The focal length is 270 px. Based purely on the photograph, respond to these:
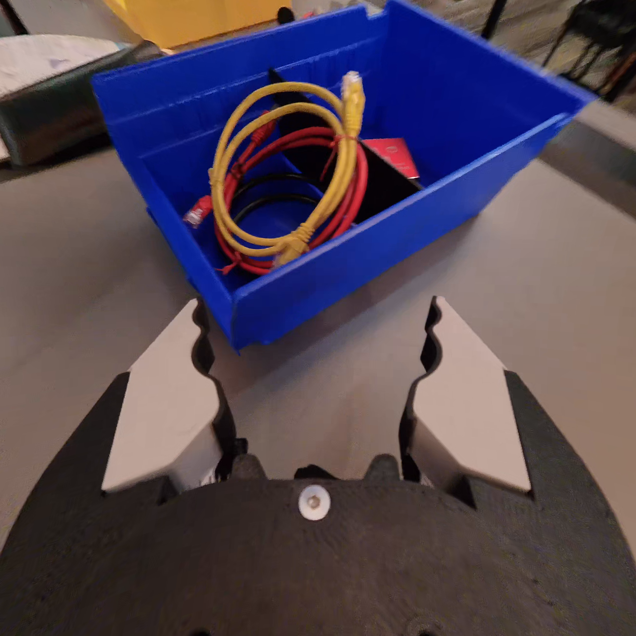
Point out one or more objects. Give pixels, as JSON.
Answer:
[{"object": "grey worktop", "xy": [482, 327]}, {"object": "red flat box", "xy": [396, 155]}]

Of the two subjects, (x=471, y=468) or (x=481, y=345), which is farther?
(x=481, y=345)

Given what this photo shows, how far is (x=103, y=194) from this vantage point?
279 mm

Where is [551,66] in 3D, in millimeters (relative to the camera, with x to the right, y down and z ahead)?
(1574, -1694, 1799)

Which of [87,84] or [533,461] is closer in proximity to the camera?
[533,461]

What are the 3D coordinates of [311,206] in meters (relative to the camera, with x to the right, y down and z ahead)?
(-0.006, -0.114, 0.274)

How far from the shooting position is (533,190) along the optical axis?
296 mm

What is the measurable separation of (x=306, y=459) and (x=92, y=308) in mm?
212

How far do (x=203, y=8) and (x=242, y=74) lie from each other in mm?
367

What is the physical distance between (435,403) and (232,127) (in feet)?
0.823

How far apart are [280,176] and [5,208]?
0.910 feet

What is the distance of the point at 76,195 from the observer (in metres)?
0.278

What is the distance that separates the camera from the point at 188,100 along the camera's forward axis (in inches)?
8.72

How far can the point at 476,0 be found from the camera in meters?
2.210

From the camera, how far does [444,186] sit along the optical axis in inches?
5.89

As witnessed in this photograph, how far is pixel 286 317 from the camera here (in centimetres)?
17.8

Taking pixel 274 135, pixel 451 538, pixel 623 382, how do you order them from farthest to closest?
pixel 274 135 > pixel 623 382 > pixel 451 538

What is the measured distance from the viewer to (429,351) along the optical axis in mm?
102
